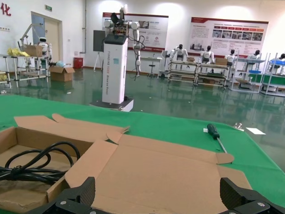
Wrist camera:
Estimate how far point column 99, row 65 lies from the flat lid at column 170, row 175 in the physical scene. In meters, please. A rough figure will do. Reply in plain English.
It comes to 7.0m.
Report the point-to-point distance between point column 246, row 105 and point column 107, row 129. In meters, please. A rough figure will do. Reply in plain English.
Close to 4.4m.
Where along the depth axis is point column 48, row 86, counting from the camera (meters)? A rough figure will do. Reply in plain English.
It's about 4.5m away.
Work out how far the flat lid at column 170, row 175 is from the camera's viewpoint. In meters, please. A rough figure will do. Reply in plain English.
It's 0.4m away.
